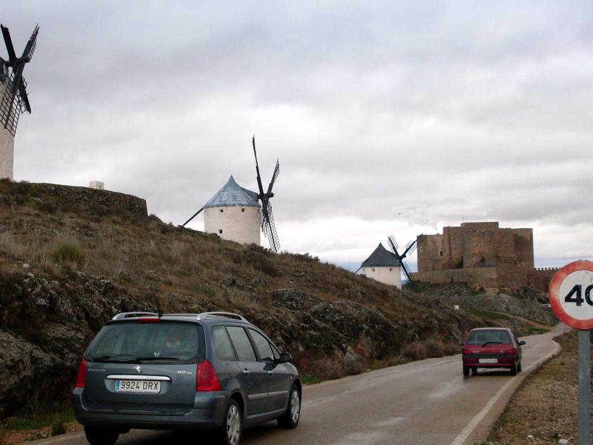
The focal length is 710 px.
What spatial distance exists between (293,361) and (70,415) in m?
9.95

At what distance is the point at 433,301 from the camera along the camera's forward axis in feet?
172

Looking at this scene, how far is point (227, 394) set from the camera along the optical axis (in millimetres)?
8381

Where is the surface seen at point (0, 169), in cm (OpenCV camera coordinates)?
(-1487, -264, 3539)

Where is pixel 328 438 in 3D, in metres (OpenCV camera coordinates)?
(0.44, 2.96, 9.78)

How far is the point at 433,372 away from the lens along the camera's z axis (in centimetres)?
2281

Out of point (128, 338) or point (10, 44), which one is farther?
point (10, 44)

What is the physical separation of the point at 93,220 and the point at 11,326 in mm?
20302

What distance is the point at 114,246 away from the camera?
25112 mm

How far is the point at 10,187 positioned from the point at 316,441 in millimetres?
26725

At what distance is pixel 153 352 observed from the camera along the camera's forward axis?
842 cm

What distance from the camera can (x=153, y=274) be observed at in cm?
2095

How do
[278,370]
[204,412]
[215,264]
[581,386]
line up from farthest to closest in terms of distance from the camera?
[215,264], [278,370], [204,412], [581,386]

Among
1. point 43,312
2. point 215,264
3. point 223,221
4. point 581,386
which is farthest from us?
point 223,221

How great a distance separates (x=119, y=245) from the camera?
25815 millimetres

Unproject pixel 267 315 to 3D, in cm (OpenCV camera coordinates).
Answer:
(-86, 274, 2092)

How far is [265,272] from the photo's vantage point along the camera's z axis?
108 ft

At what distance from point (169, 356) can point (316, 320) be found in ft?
54.5

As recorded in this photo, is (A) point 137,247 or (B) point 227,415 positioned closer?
(B) point 227,415

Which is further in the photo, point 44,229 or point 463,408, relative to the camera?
point 44,229

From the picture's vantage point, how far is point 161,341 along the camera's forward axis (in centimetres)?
853

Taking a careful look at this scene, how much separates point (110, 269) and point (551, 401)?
35.8ft

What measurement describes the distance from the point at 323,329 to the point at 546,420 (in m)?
13.0
